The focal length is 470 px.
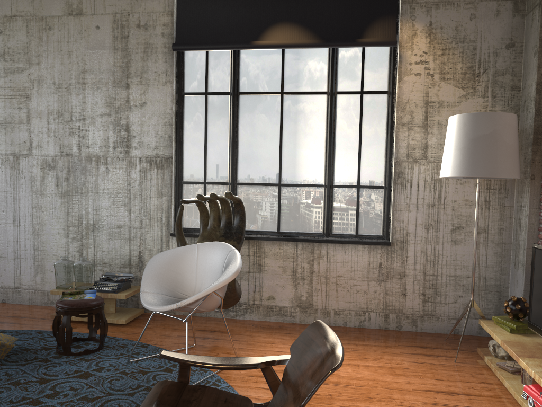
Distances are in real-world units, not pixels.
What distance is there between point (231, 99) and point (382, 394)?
139 inches

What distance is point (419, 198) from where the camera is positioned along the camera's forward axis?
5059 mm

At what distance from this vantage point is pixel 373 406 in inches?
132

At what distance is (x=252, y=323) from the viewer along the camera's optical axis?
530cm

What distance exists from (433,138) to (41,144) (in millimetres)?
4586

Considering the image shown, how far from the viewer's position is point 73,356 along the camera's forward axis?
13.6 ft

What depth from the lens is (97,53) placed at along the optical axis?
18.1 ft

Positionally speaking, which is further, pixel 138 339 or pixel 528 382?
pixel 138 339

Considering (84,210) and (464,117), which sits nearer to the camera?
(464,117)

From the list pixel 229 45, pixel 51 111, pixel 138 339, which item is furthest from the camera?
pixel 51 111

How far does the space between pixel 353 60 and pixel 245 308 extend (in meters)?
3.05

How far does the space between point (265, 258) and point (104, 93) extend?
107 inches

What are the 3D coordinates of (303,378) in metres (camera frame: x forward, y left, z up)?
(2.36, -0.16, -0.80)

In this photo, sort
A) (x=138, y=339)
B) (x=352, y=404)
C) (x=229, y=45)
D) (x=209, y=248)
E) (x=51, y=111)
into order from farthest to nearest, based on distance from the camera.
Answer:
1. (x=51, y=111)
2. (x=229, y=45)
3. (x=209, y=248)
4. (x=138, y=339)
5. (x=352, y=404)

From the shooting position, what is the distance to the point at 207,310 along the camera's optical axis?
391cm

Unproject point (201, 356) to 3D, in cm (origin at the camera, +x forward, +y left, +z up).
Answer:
(274, 41, -80)

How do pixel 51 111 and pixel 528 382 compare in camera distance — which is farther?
pixel 51 111

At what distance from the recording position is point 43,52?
18.5 feet

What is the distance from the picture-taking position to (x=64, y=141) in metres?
5.66

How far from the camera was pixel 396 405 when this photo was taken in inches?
133

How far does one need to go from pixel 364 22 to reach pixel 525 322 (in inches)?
132

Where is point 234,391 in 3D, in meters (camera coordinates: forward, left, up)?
(3.52, 0.27, -1.30)

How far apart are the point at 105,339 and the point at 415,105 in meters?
3.93
